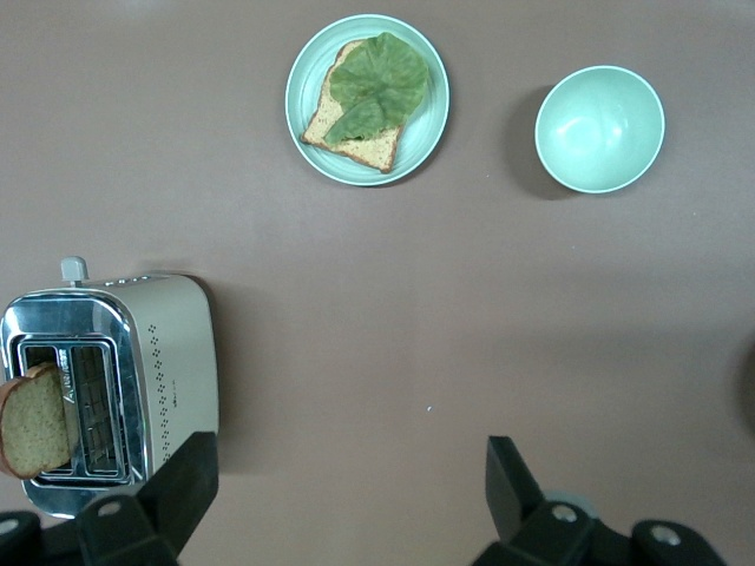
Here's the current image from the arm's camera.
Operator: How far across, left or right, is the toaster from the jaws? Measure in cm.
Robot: 24.1 cm left
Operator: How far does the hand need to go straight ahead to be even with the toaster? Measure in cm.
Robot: 28.9 cm
